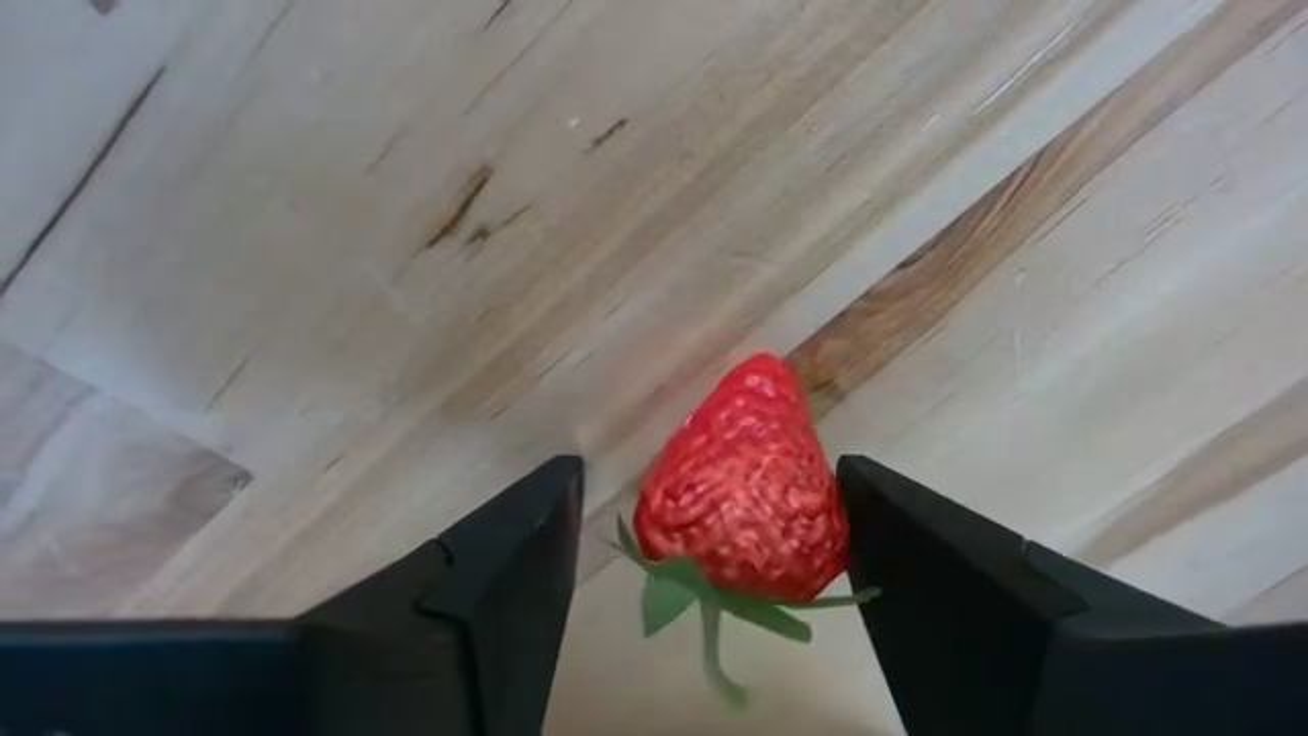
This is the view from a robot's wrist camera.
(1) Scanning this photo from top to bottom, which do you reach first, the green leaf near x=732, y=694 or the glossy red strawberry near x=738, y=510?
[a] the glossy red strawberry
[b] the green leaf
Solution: a
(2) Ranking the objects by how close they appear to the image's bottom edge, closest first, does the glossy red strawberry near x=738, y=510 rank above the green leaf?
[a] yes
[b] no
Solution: b
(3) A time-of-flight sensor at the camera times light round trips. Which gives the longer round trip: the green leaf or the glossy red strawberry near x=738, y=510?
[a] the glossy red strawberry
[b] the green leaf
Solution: b
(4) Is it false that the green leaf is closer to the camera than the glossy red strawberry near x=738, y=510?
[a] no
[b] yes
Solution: b
